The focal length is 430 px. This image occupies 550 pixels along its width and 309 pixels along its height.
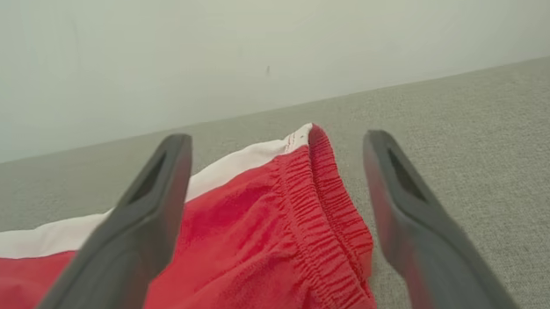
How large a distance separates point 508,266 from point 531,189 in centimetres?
6.7

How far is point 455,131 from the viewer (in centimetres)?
34.1

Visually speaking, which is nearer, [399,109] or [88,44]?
[399,109]

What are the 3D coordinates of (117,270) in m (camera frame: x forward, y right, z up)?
(0.075, -0.027, -0.020)

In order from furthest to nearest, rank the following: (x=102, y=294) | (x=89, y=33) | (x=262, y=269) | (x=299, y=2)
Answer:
(x=89, y=33)
(x=299, y=2)
(x=262, y=269)
(x=102, y=294)

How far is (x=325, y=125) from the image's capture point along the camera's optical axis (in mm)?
413

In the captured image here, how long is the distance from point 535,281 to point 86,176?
16.11 inches

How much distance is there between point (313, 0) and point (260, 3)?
0.08 m

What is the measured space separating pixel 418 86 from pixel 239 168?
265 mm

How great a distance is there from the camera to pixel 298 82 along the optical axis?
654 mm

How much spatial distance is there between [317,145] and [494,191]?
0.400 ft

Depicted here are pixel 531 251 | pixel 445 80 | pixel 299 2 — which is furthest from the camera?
pixel 299 2

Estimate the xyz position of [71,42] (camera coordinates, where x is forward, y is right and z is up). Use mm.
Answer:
(669, -317, 176)

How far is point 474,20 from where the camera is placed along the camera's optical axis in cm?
57.8

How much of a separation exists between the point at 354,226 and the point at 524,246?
96mm

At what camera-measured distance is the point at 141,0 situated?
0.63 m

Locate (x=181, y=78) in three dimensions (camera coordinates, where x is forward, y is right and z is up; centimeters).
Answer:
(67.4, -14.7, 12.1)

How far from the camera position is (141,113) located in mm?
713

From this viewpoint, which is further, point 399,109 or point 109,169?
point 109,169

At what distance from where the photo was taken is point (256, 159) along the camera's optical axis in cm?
26.3

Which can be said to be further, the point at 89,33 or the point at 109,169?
the point at 89,33

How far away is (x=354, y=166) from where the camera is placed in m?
0.33

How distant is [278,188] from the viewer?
22.8 cm
